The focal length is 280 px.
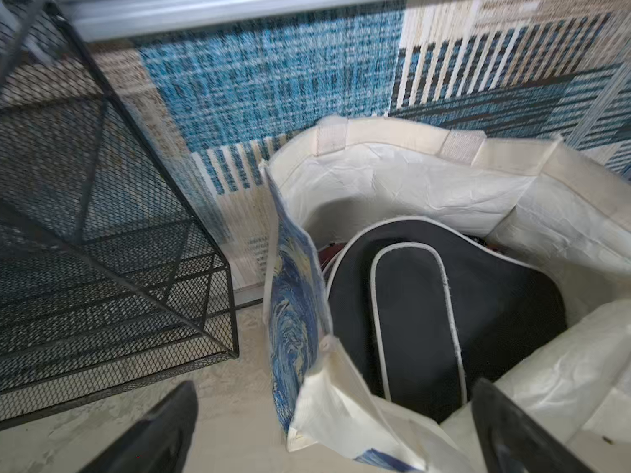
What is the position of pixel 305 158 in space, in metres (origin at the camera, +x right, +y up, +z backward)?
(-0.009, 0.070, -0.268)

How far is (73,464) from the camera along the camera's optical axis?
0.364 metres

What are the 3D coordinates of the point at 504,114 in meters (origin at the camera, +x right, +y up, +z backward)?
(0.239, 0.145, -0.334)

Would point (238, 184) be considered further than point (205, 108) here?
Yes

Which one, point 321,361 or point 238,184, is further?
point 238,184

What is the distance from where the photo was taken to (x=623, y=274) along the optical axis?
0.216 m

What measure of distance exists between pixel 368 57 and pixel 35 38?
21.6 cm

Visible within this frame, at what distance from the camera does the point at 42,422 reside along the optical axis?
390mm

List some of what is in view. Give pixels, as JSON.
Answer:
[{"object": "black mesh shelf", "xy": [78, 250]}]

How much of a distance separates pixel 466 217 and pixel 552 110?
0.670 feet

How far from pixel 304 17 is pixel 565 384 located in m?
0.310

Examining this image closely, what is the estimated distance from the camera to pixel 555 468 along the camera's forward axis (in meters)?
0.058

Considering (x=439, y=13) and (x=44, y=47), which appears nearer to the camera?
(x=44, y=47)

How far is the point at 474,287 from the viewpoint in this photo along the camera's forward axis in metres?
0.257

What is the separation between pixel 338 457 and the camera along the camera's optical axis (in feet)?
1.100

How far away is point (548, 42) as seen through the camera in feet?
0.888

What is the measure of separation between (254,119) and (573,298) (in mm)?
357

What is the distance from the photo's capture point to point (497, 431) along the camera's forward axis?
0.078 m
